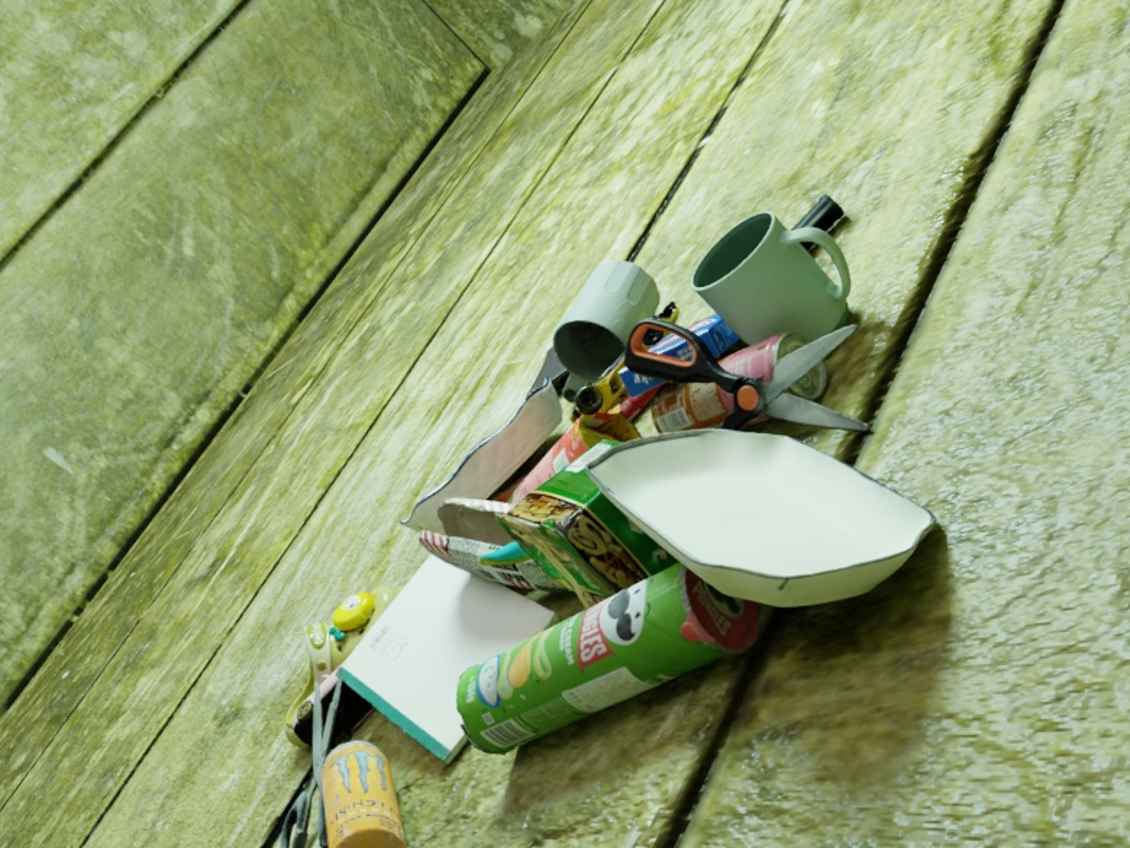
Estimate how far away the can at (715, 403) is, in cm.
104.7
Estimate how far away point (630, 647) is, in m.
0.878
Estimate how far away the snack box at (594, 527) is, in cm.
99.5
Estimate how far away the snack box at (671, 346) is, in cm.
112.8
